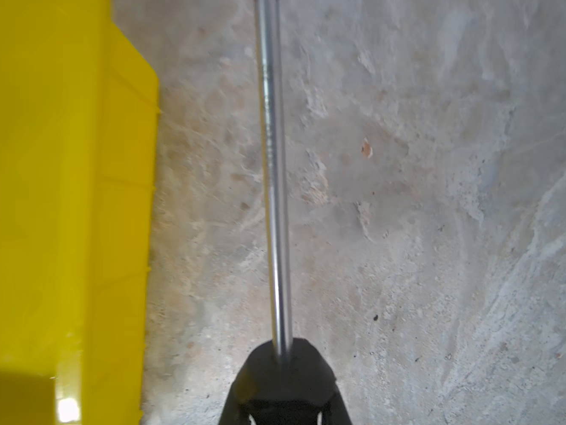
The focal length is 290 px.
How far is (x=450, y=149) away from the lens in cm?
18.7

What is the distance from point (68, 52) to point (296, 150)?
0.114 meters

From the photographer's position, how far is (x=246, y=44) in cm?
18.6

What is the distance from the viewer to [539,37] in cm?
18.6

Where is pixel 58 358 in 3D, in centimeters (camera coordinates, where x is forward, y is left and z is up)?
(11.4, 8.7, -5.3)

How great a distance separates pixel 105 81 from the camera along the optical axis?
12.0cm

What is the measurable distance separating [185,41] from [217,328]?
0.554 ft

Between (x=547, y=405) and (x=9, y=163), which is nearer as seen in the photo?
(x=9, y=163)

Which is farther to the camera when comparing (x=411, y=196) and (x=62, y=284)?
(x=411, y=196)

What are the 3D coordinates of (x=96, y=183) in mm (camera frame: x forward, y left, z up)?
(119, 72, 10)

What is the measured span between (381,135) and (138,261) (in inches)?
6.52

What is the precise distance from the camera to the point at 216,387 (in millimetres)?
189

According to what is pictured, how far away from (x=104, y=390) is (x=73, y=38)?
14.1cm

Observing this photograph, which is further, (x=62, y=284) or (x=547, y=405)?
(x=547, y=405)

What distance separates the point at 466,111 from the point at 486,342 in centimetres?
15.1

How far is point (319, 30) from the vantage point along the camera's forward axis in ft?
0.610

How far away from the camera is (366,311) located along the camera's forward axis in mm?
188

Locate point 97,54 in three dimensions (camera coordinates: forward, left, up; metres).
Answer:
(0.114, 0.067, 0.053)

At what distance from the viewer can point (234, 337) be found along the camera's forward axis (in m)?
0.189

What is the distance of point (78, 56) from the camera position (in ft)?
0.370
